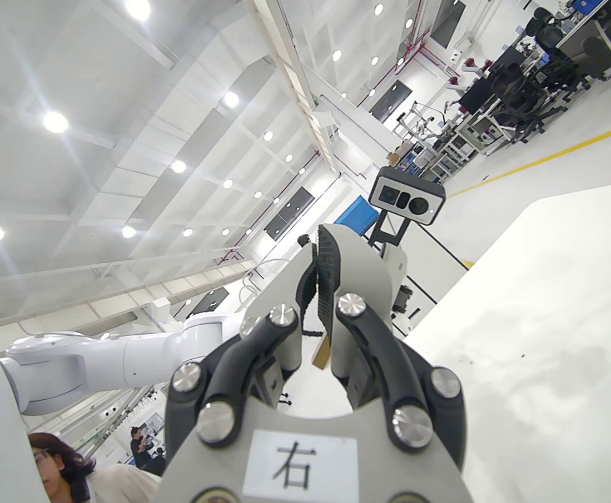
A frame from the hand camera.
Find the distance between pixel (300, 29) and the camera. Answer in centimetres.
Around 333.3cm
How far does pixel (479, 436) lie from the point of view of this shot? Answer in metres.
Around 0.280m
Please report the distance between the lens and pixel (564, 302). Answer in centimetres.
Around 30.5cm
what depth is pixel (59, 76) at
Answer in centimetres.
Around 195.2cm
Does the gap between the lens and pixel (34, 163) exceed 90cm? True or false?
True
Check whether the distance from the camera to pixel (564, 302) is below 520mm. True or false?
True
